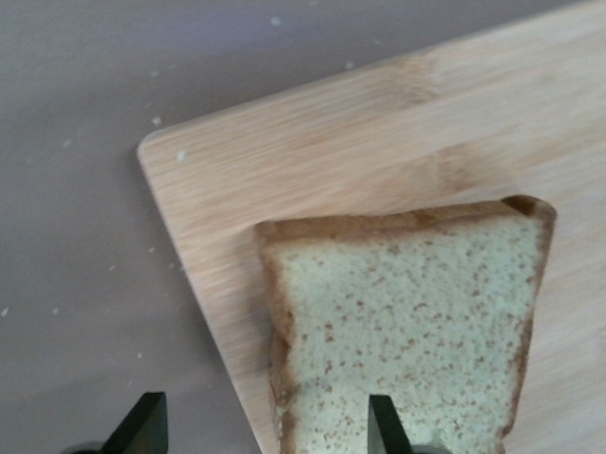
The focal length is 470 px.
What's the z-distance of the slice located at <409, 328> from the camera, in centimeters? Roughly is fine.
Around 18 cm
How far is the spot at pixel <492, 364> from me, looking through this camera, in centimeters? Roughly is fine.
Around 19 cm
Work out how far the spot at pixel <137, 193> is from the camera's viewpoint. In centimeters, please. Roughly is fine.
Around 17 cm
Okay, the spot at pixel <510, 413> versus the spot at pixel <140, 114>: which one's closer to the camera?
The spot at pixel <140, 114>
